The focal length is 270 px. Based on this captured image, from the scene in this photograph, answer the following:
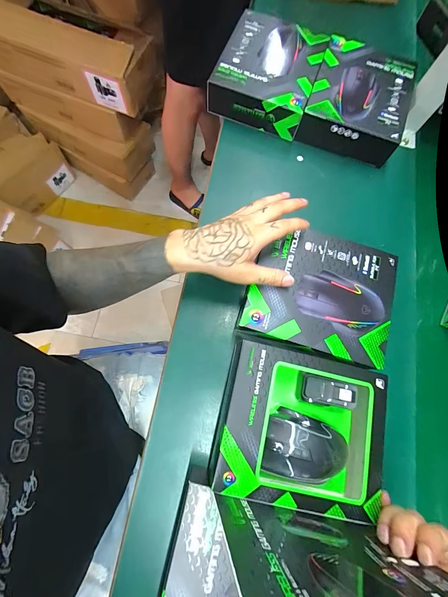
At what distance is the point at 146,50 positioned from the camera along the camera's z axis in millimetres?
806

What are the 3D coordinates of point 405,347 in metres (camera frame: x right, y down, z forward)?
(0.289, 0.078, 0.423)

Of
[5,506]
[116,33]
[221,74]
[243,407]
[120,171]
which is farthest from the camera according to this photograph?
[120,171]

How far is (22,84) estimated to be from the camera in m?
0.87

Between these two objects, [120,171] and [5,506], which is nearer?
[5,506]

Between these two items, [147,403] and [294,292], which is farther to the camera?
[147,403]

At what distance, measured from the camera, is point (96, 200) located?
3.978 feet

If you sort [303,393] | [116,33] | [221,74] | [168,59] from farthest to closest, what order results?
[168,59] → [116,33] → [221,74] → [303,393]

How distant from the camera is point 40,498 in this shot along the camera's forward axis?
22.7cm

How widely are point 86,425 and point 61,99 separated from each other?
1.08m

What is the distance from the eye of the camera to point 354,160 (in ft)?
1.45

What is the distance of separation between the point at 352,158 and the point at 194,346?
39.9 cm

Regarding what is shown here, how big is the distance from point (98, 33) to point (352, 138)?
0.82 m

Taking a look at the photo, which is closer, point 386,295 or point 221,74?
point 386,295

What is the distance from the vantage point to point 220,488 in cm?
27.0

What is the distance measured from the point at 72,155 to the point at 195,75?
61.1 cm

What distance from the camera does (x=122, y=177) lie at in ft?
3.58

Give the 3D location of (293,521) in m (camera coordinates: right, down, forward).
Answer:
(0.070, 0.224, 0.267)

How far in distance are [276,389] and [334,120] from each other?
0.41m

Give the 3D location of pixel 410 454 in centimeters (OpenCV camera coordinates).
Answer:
(25.5, 21.4, 36.4)

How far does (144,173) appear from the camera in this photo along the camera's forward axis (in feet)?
3.75

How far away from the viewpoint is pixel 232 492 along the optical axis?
26.8 cm

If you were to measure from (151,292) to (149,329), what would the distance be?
157 millimetres
